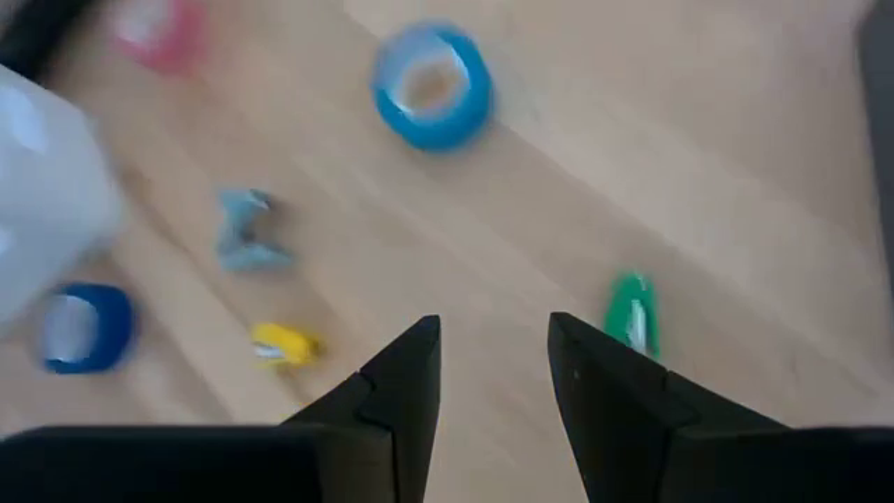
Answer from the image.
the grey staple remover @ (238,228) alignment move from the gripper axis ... 5.4 inches to the left, 1.0 inches down
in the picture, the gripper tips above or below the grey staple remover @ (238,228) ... below
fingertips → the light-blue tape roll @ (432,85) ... 7.8 inches
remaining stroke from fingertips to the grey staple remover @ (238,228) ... 6.5 inches
